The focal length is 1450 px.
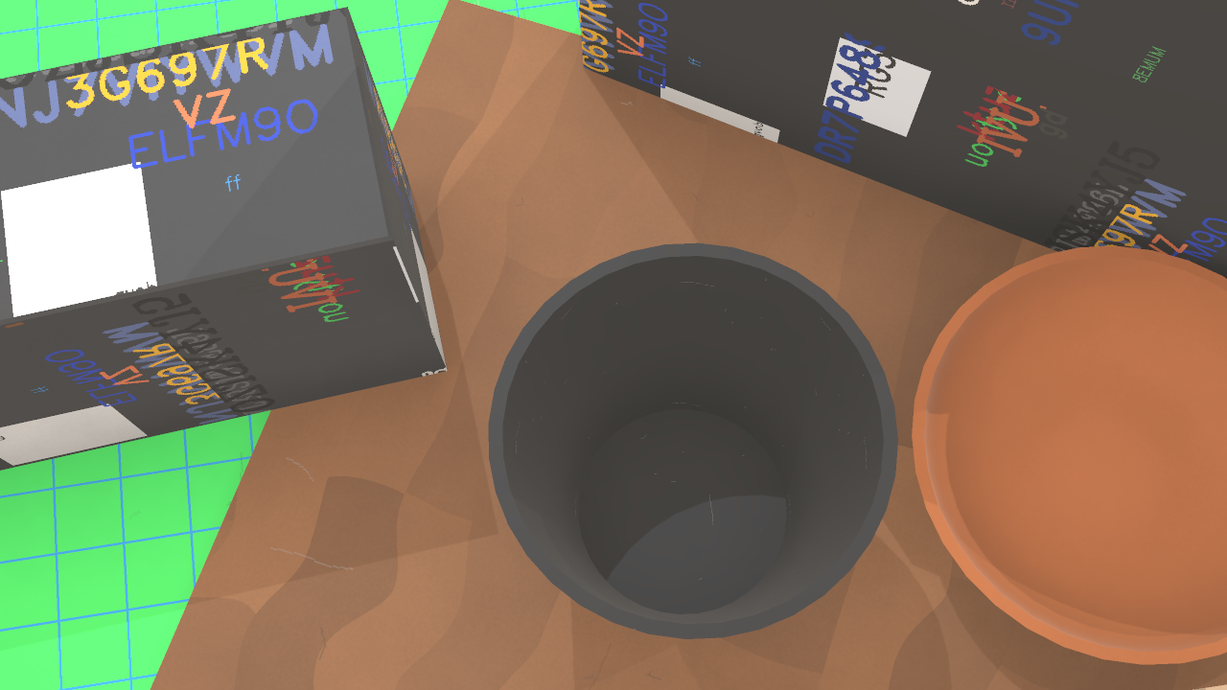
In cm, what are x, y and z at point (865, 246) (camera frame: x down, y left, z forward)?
(-2.7, -6.9, 40.0)

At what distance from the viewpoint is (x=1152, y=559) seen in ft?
1.203

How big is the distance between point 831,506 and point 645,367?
59 mm

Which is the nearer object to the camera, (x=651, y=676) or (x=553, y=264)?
(x=651, y=676)

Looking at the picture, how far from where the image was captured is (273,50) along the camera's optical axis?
31.8 centimetres

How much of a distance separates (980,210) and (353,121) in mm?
177

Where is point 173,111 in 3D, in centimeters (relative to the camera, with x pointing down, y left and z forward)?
(-5.1, 9.5, 31.4)

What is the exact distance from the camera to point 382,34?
42.5 centimetres

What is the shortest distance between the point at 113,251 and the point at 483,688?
0.463 ft

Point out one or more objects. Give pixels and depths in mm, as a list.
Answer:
- cup (693,441): 379 mm

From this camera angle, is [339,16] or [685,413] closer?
[339,16]

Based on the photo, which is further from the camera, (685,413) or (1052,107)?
(685,413)

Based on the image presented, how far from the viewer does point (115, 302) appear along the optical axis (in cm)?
30.2

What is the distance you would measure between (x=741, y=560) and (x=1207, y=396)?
129mm

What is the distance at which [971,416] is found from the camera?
376 millimetres

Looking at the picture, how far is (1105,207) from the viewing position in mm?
366

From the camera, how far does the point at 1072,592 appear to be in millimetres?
361

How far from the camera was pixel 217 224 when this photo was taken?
30.5cm
